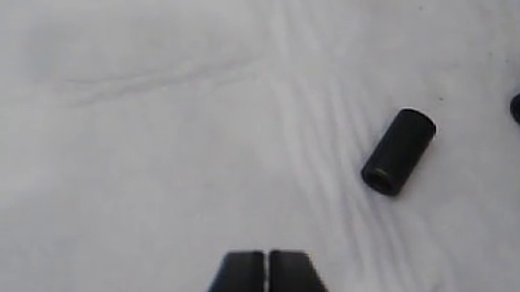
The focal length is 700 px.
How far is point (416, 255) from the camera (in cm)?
28.1
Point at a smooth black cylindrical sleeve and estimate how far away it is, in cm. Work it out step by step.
Location: (409, 136)
Opposite edges: (375, 190), (422, 114)
Size in the image = sqrt((422 - 375)**2 + (190 - 114)**2) = 89 px
Real size ~ 3.7 cm
Distance from the camera = focal length * real size / size in the image = 700 * 3.7 / 89 = 29.1 cm
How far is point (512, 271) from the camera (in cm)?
28.5
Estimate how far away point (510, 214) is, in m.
0.295
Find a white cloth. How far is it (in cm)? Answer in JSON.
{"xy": [118, 37], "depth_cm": 29.4}
